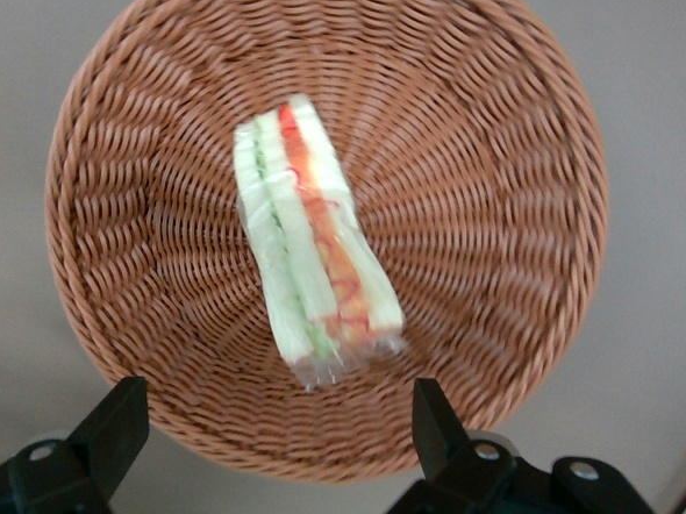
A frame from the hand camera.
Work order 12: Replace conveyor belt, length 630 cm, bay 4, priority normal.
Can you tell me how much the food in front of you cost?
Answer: I can't tell its price from the picture.
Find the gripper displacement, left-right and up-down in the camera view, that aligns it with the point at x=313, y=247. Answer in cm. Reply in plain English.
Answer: The lateral and vertical move bringing the gripper in line with the point at x=313, y=247 is 1 centimetre right and 5 centimetres up.
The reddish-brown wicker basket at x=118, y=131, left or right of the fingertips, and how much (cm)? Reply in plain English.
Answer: The arm's lateral step to align the jaws with the reddish-brown wicker basket at x=118, y=131 is 10 centimetres left.
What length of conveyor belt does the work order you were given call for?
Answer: The work order calls for a conveyor belt 630 cm long.
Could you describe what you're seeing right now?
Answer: I see a plastic-wrapped sandwich with white bread and orange, red and green fillings lying in a round woven basket on a grey surface, with two black gripper fingers at the bottom edge.
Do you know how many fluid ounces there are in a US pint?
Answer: 16 US fluid ounces
